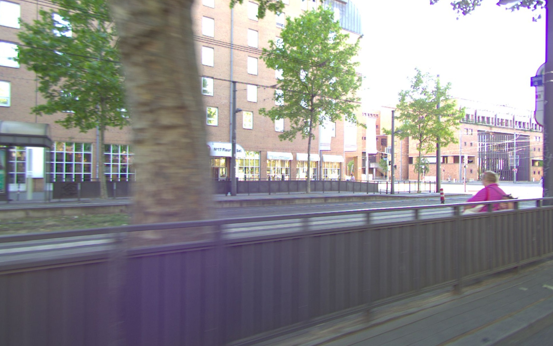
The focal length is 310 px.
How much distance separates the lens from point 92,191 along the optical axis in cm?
1430

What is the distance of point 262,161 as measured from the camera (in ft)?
109

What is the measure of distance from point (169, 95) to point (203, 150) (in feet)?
1.95

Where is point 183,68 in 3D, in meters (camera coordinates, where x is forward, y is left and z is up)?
(2.89, 0.87, 0.94)

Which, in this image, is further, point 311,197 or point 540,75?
point 311,197

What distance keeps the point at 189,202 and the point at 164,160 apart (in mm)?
431

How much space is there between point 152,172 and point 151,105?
22.6 inches

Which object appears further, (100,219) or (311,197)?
(311,197)

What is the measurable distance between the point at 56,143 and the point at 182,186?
87.0 ft

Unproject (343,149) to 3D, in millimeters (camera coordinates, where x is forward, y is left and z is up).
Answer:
(39546, -8477, 2847)

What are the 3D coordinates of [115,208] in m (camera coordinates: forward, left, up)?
(11.89, 6.20, -1.29)

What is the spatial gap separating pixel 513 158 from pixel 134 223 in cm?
8928

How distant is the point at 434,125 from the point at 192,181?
27.8m

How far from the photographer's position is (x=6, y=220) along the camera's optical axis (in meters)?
9.51

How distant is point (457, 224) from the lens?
365 centimetres

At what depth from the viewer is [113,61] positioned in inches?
113

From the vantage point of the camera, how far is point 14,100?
72.7 feet

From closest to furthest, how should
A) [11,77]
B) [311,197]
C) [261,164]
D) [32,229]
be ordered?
[32,229] → [311,197] → [11,77] → [261,164]

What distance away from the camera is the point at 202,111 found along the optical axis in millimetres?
3197

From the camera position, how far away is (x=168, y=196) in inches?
109

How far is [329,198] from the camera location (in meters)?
17.4

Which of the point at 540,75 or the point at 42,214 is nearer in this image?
the point at 540,75

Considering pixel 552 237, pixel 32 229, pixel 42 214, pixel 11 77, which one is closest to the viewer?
pixel 552 237
